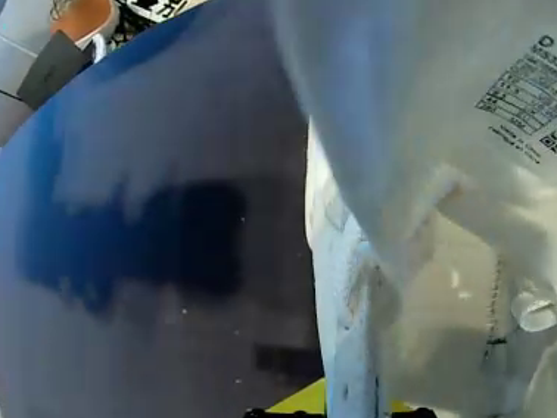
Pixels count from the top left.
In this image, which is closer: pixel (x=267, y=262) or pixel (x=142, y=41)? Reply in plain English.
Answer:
Of pixel (x=267, y=262) and pixel (x=142, y=41), nearest the camera position is pixel (x=267, y=262).
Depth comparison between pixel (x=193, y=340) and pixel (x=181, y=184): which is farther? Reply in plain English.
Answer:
From the camera's viewpoint, the farther of pixel (x=193, y=340) and pixel (x=181, y=184) is pixel (x=181, y=184).
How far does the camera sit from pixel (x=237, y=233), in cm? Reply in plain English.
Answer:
The photo places pixel (x=237, y=233) at a depth of 19.7cm.
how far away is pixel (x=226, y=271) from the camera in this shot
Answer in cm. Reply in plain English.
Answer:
Pixel (x=226, y=271) appears at a camera distance of 19.5cm.
